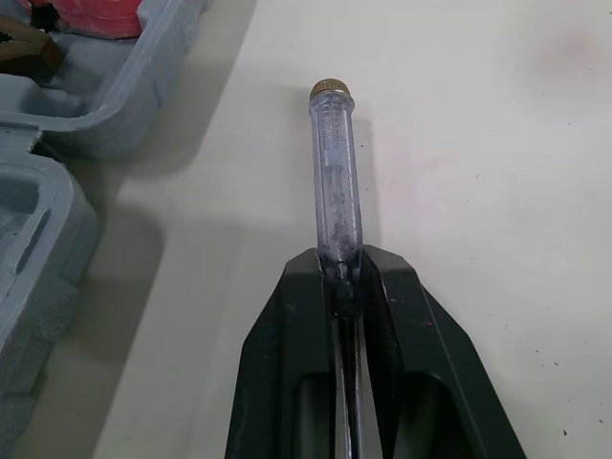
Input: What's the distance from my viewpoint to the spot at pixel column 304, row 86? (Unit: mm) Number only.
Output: 132
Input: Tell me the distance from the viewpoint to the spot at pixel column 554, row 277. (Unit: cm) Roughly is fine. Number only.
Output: 10
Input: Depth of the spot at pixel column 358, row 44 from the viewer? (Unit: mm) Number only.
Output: 140
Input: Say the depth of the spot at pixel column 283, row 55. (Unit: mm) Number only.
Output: 138
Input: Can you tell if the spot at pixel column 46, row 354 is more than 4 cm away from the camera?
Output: Yes
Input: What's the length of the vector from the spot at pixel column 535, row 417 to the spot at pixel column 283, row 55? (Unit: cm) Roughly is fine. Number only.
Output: 13
